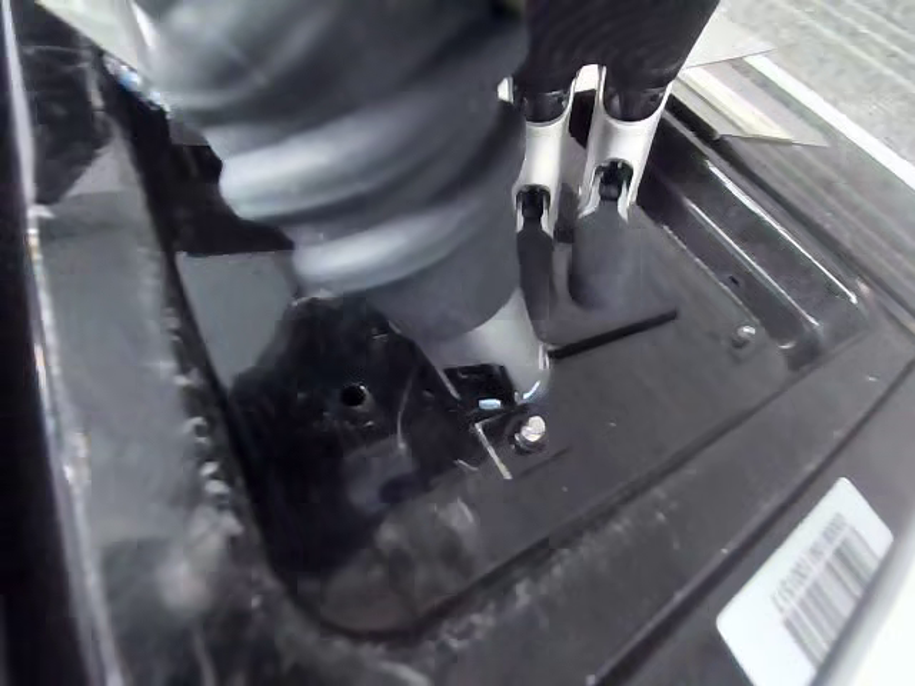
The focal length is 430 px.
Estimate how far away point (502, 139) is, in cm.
5.4
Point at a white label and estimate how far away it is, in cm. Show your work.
Position in the image: (808, 593)
Edges: (771, 556), (846, 623)
Size in the image = √((846 − 771)² + (623 − 556)²) = 101 px
True size ≈ 1.9 cm
Depth = focal length × true size / size in the image = 430 × 1.9 / 101 = 8.1 cm
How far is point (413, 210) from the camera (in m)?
0.051
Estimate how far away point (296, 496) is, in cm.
7.9
